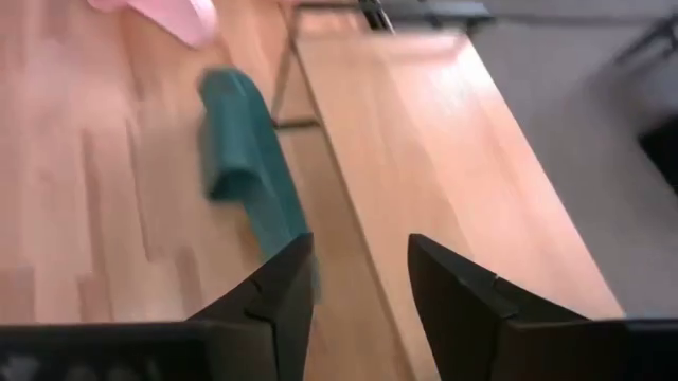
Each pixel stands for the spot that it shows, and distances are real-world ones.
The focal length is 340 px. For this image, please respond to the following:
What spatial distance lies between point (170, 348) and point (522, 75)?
2368mm

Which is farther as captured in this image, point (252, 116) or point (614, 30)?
point (614, 30)

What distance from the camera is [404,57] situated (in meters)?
0.327

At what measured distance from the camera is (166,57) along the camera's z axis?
0.425 metres

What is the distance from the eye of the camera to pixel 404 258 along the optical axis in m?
0.241

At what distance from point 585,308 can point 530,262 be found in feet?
0.182

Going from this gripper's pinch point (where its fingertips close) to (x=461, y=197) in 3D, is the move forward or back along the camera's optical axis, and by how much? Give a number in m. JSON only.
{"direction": "forward", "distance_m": 0.166}

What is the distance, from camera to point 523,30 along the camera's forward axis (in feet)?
7.225

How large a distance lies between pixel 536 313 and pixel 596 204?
213.5 cm

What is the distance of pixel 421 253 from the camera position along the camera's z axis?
9.6 centimetres

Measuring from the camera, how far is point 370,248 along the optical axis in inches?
9.36

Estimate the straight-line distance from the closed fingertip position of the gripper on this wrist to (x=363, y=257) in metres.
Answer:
0.284

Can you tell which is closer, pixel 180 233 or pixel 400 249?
pixel 400 249

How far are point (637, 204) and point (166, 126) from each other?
2317 mm

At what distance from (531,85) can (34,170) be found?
2.271 m

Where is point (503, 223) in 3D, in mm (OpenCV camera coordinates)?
(133, 29, 276)

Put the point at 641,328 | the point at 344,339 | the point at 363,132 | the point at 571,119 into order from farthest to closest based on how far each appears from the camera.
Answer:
the point at 571,119
the point at 344,339
the point at 363,132
the point at 641,328

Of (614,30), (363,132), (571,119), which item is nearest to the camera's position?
(363,132)

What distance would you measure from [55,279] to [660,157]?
8.868 feet

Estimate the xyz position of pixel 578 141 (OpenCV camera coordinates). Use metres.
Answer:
(1.353, -0.263, 1.920)

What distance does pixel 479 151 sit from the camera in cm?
30.1

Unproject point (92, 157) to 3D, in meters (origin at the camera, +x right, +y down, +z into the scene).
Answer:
(-0.251, -0.032, 0.352)

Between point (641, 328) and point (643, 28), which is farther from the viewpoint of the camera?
point (643, 28)

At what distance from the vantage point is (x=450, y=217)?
265 millimetres

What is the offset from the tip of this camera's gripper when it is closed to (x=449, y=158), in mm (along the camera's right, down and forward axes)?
(83, -44, 180)

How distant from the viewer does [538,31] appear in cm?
224.6

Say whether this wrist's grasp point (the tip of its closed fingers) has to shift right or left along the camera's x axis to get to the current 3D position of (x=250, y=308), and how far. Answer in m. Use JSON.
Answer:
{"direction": "left", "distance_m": 0.026}
